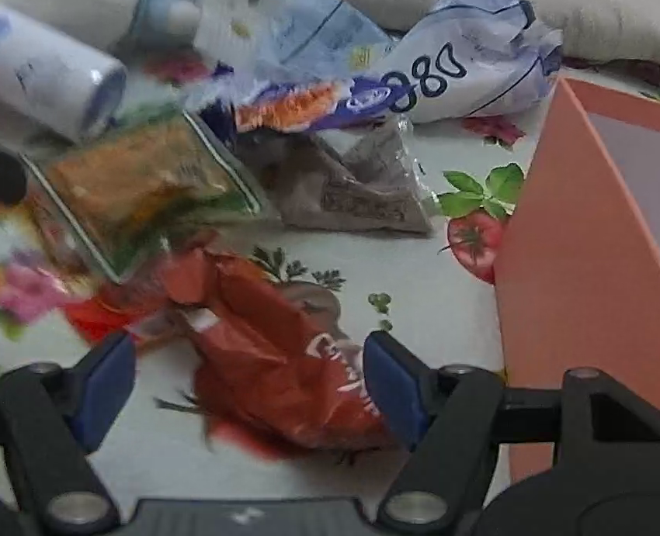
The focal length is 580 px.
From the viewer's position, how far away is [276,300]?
22.4cm

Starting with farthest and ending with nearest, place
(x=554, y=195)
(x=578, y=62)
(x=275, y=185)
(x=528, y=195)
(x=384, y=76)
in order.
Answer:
(x=578, y=62)
(x=384, y=76)
(x=275, y=185)
(x=528, y=195)
(x=554, y=195)

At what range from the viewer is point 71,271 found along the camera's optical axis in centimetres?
26.2

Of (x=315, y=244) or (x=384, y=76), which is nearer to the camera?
(x=315, y=244)

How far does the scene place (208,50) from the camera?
0.38 meters

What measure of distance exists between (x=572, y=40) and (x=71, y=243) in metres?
0.53

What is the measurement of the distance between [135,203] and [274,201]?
7.8 centimetres

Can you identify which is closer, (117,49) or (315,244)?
(315,244)

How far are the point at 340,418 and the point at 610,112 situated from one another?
0.632 ft

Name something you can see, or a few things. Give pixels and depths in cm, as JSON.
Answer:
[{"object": "white spray can", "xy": [8, 59], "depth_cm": 29.2}, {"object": "blue noodle packet", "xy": [310, 105], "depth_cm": 31.1}, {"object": "red packet", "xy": [279, 354], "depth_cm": 22.0}, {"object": "small brown packet", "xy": [357, 191], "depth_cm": 30.6}]

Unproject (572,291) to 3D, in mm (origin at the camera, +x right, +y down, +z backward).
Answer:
(91, 10, -202)

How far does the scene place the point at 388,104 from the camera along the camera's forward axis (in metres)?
0.30

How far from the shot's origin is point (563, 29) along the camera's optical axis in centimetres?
53.7

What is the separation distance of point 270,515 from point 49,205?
0.25 m

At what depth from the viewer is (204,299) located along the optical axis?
0.23m

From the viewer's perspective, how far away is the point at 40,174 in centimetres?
26.9

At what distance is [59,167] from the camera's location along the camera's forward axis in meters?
0.27

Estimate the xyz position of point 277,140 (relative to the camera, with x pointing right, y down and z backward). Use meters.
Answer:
(-0.028, -0.069, -0.306)
